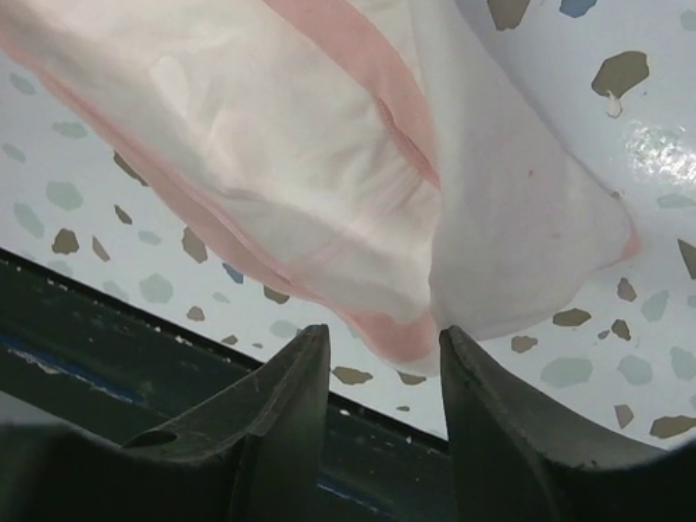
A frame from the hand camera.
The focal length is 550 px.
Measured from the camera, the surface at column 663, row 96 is 15.5 centimeters away.
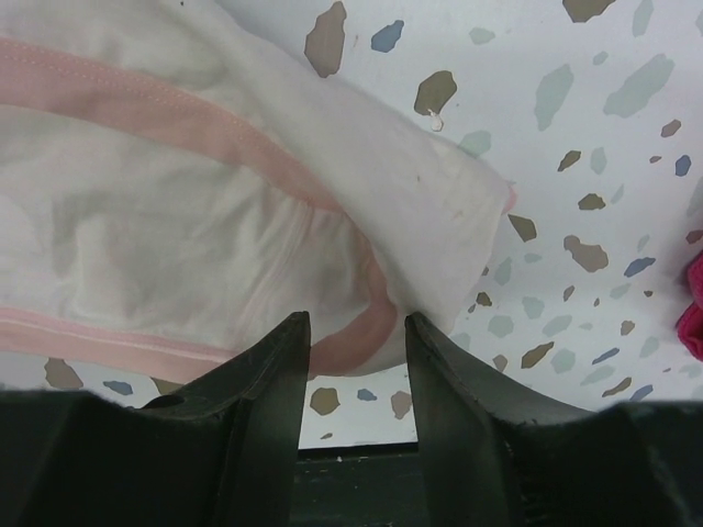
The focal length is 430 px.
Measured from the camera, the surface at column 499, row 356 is 21.9 centimeters away.
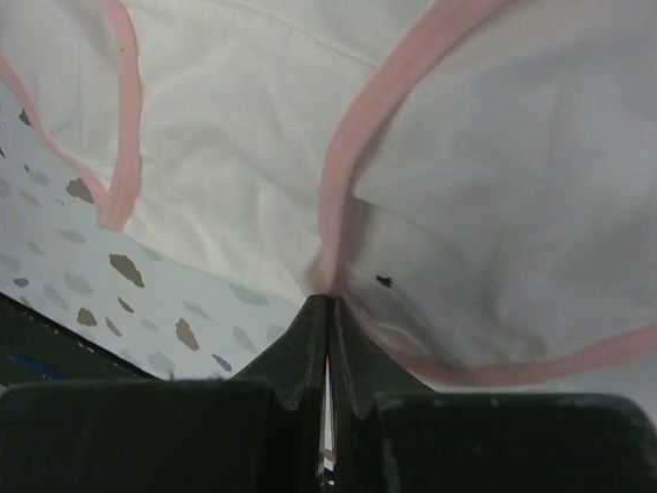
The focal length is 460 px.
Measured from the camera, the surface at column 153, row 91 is 13.8 centimeters away.
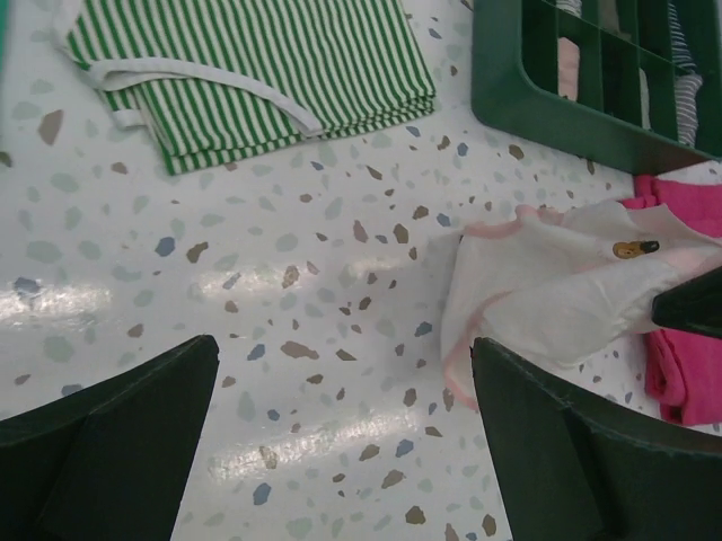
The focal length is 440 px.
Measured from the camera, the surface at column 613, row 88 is 49.0 centimeters away.
